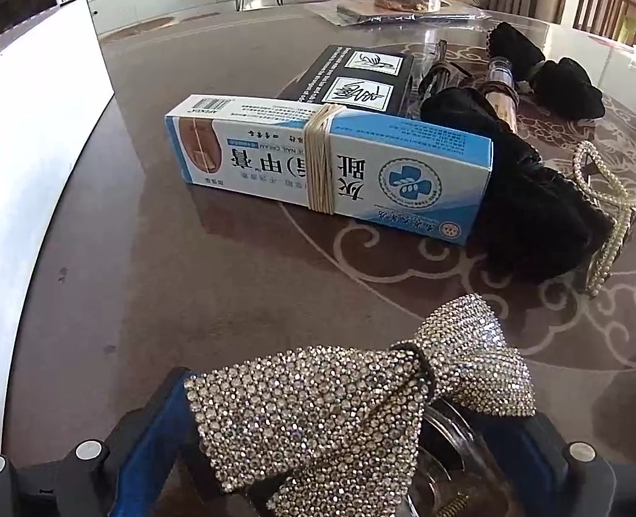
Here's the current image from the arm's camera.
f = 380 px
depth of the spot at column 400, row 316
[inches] Looks like 5.3 in.
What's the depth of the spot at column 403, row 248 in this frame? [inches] Close to 6.1 in.
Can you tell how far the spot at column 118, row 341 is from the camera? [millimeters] 131 mm, roughly.
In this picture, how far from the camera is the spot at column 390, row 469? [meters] Roughly 0.070 m.
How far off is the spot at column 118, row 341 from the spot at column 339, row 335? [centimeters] That's roughly 8.7 cm.
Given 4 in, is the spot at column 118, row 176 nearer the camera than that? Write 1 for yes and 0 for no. 0
